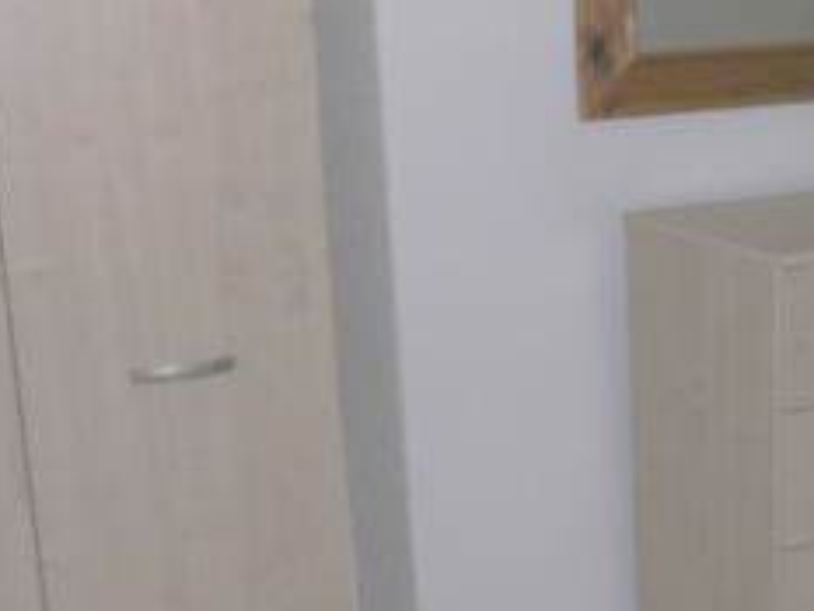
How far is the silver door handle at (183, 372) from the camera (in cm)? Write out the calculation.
Edge pixels: (129, 380), (237, 364)
Physical size ≈ 13.1 cm
Size in pixels = √((237 - 129)² + (380 - 364)²) = 109 px
Focal length ≈ 1550 px
Distance from the camera = focal length × physical size / size in pixels = 1550 × 13.1 / 109 = 186.3 cm
